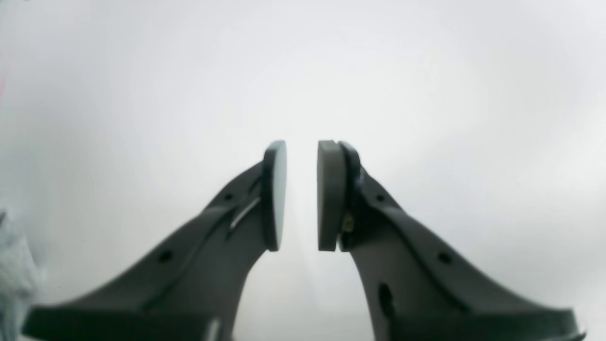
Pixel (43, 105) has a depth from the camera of 22 cm.
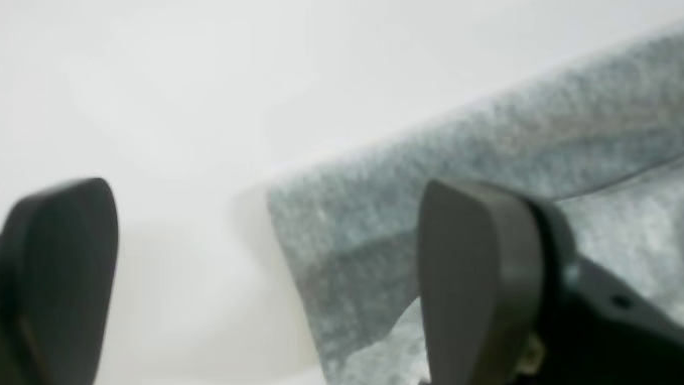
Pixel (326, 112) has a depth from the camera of 21 cm.
